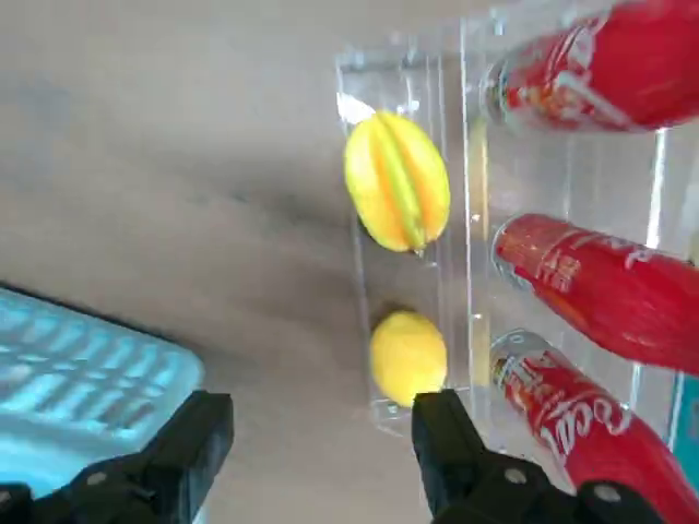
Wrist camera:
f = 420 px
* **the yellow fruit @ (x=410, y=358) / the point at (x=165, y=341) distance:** 8.2 inches
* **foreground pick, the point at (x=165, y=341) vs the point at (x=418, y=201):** The point at (x=418, y=201)
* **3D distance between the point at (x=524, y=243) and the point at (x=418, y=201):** 3.0 inches
